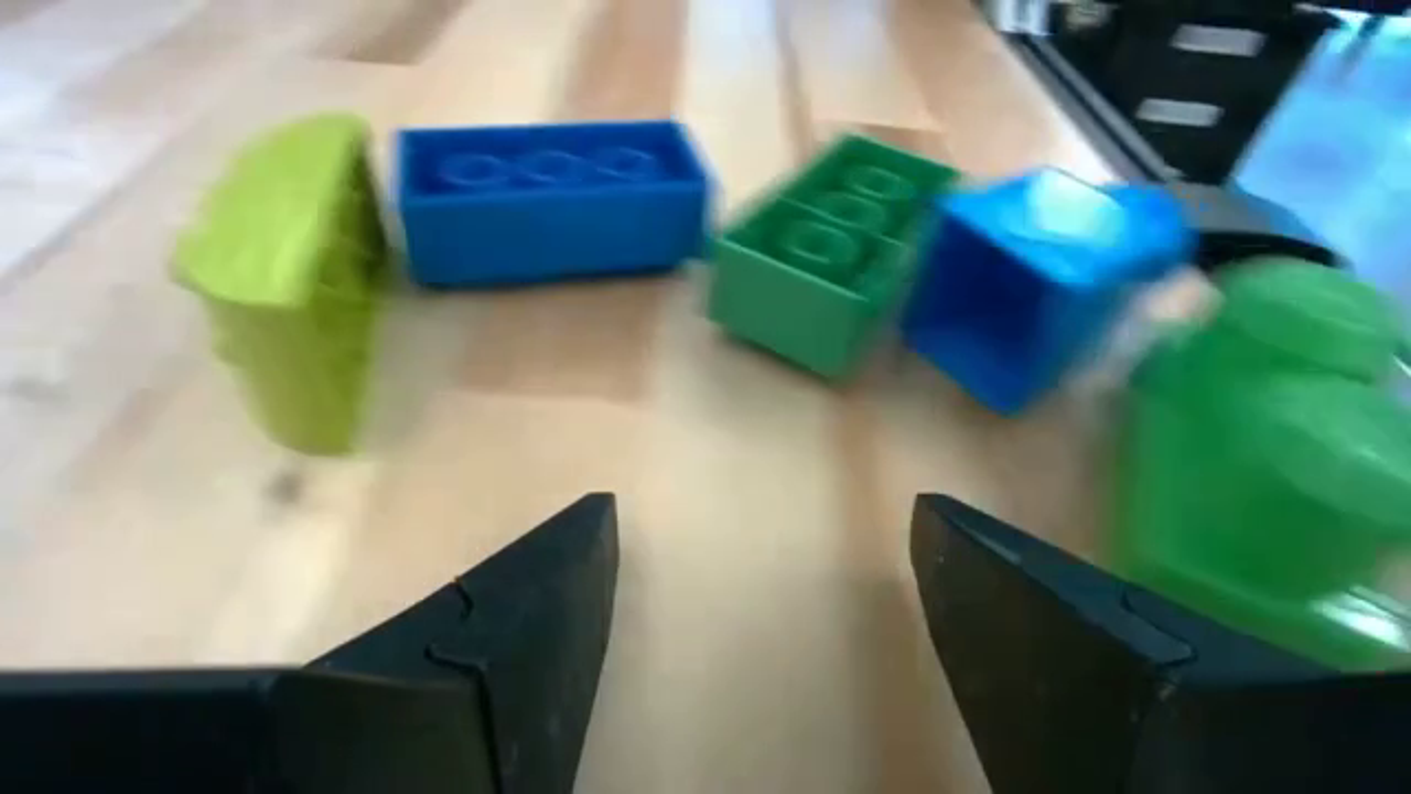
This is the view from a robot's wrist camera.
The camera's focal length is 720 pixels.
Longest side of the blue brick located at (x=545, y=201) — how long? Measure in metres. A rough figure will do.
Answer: 0.06
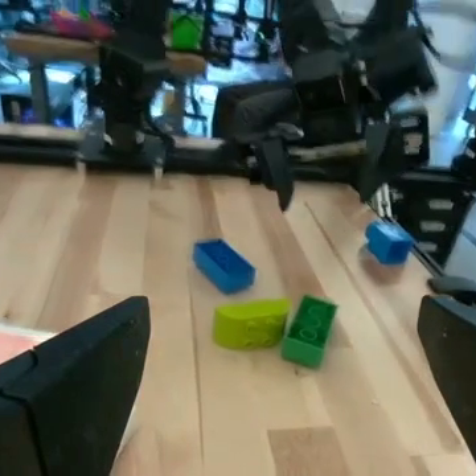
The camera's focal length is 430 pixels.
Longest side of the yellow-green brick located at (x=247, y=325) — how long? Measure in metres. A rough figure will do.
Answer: 0.06
